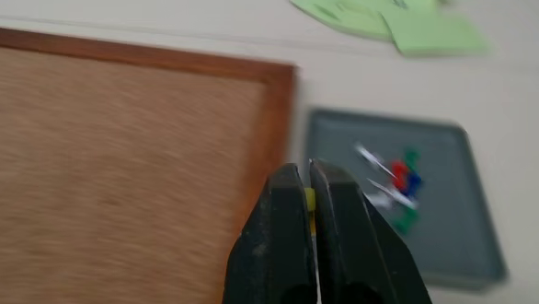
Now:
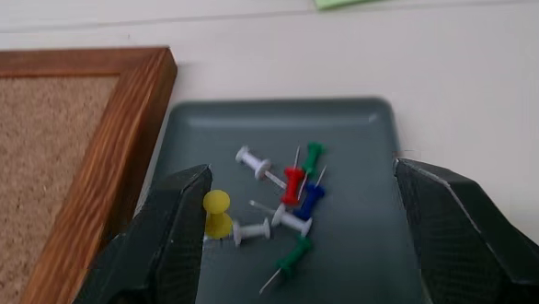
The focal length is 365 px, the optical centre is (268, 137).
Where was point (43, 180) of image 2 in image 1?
[224, 148]
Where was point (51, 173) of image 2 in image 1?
[229, 144]
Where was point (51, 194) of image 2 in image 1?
[233, 159]
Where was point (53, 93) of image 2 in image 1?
[215, 87]
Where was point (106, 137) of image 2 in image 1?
[268, 124]
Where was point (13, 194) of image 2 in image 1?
[203, 156]
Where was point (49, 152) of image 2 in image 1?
[224, 129]
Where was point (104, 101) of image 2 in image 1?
[257, 98]
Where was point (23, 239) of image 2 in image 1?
[220, 187]
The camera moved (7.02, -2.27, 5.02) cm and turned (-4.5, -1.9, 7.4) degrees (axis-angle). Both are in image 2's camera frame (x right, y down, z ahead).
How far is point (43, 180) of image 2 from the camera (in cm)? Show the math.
In image 1: (224, 148)
Lens distortion: small
With the camera's turn undone = (224, 148) rotated by (4.5, 1.9, -7.4) degrees = (236, 124)
Disparity in x = 236 - 43 = 193 px
Pixels from centre = 236 - 268 = -32 px
Depth = (focal length · move right - pixels from centre · move ahead) / disparity = (365 · 7.02 - (-32) · 5.02) / 193 = (2562.3 - (-160.64)) / 193 = 2722.94 / 193 = 14.1 cm
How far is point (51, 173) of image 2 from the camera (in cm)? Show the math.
In image 1: (229, 144)
Lens distortion: small
With the camera's turn undone = (229, 144) rotated by (4.5, 1.9, -7.4) degrees = (241, 120)
Disparity in x = 241 - 51 = 190 px
Pixels from centre = 241 - 268 = -27 px
Depth = (focal length · move right - pixels from centre · move ahead) / disparity = (365 · 7.02 - (-27) · 5.02) / 190 = (2562.3 - (-135.54)) / 190 = 2697.84 / 190 = 14.2 cm
